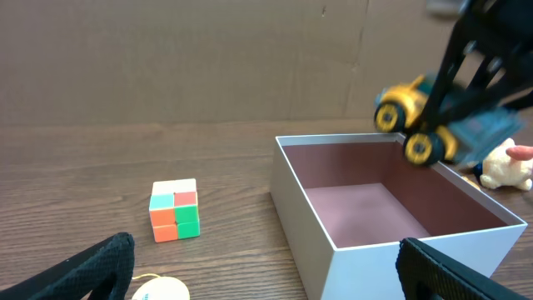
does the box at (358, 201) fall within 0.56 metres of gripper tips
Return a boolean.
True

